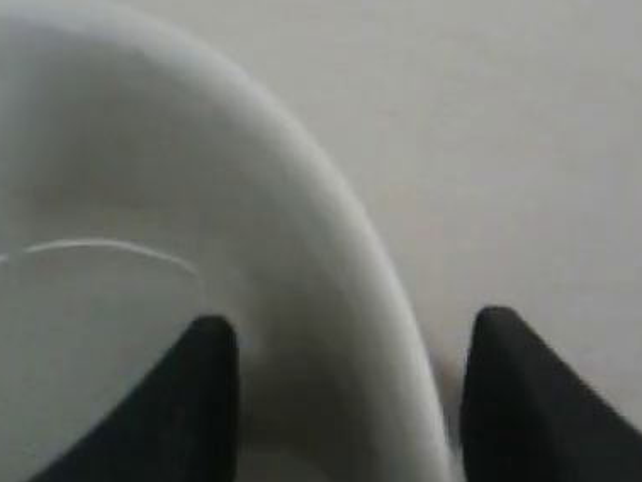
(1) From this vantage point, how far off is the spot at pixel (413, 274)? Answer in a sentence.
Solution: The camera is separated from the spot at pixel (413, 274) by 142 mm.
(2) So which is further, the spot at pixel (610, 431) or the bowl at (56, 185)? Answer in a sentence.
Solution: Checking the spot at pixel (610, 431) against the bowl at (56, 185), the farther from the camera turns out to be the bowl at (56, 185).
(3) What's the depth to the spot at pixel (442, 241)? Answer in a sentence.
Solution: The estimated depth of the spot at pixel (442, 241) from the camera is 142 mm.
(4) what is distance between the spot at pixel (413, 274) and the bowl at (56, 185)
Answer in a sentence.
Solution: The 3D distance between the spot at pixel (413, 274) and the bowl at (56, 185) comes to 60 mm.
